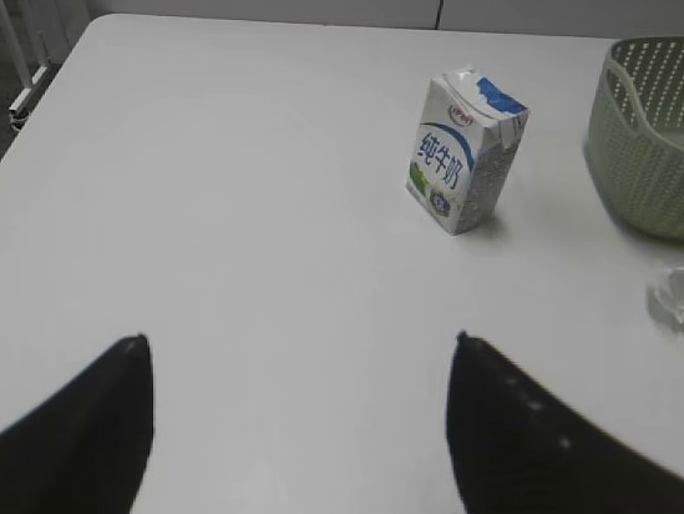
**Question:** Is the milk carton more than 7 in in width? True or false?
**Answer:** false

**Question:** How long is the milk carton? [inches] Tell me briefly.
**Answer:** I make the milk carton about 4.5 in.

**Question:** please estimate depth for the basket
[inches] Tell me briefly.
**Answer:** About 17.3 in.

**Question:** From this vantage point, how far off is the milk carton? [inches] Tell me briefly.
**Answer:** I'd say 16.5 in.

